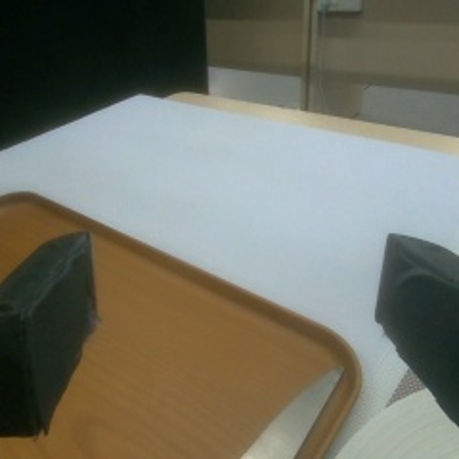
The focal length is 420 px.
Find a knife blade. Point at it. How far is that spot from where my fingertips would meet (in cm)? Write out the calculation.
Where the fingertips would meet: at (231, 253), depth ≈ 11.2 cm
Knife blade: at (291, 421), depth ≈ 20.9 cm
Forward = object depth - fingertip depth = 20.9 - 11.2 = 9.7 cm
Right of the fingertips ≈ 3.8 cm
Down from the fingertips ≈ 9.1 cm
Total distance = √(forward² + right² + down²) = √(9.7² + 3.8² + 9.1²) = 13.8 cm
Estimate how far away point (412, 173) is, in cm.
40.8
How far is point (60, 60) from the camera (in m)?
0.99
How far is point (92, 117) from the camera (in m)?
0.64
